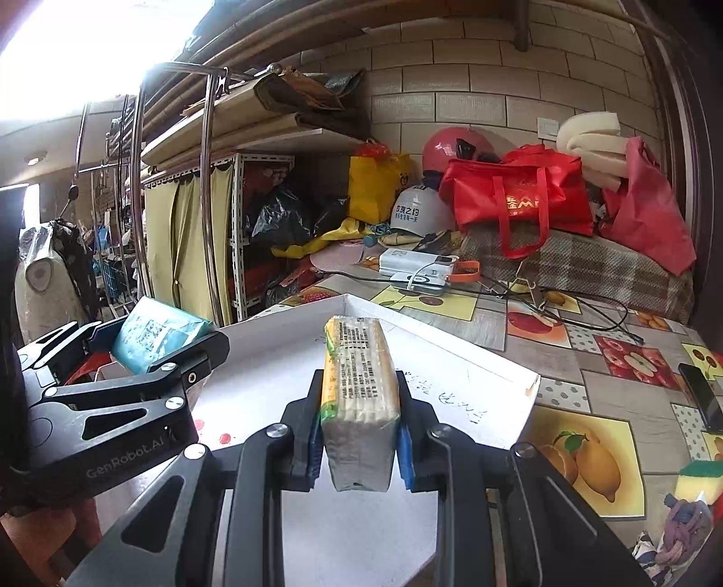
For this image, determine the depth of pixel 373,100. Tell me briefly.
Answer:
About 96.5 cm from the camera.
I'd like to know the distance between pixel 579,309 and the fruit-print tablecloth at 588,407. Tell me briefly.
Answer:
My estimate is 30.8 cm.
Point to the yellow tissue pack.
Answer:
359,379
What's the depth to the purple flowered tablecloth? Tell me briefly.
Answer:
This image doesn't seem to have a purple flowered tablecloth in it.
